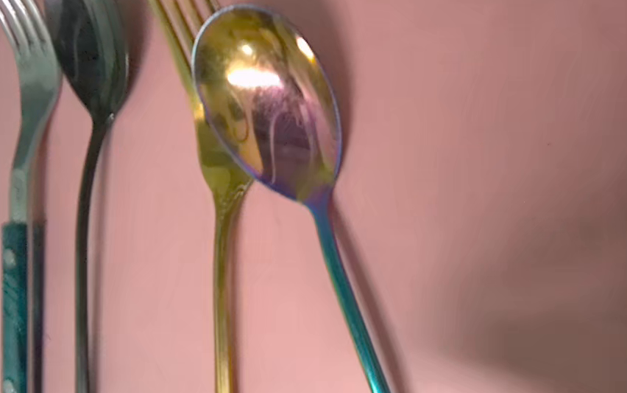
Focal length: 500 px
depth of the surface at column 98, row 208
[millimetres]
about 184 millimetres
Is the gap between the camera and the surface at column 333, row 145 smaller than 200 millimetres?
yep
I'd like to know how much farther the surface at column 316, row 228 is than the surface at column 607, row 172 from where the camera is. [millimetres]
about 37 millimetres
Camera-to-surface at column 369, row 2 range (millimetres)?
about 123 millimetres
Please determine how far apart the surface at column 607, row 172 and the surface at column 381, row 346 are. [millimetres]
about 72 millimetres
Estimate the distance from the camera to the surface at column 213, row 167. [millimetres]
about 151 millimetres
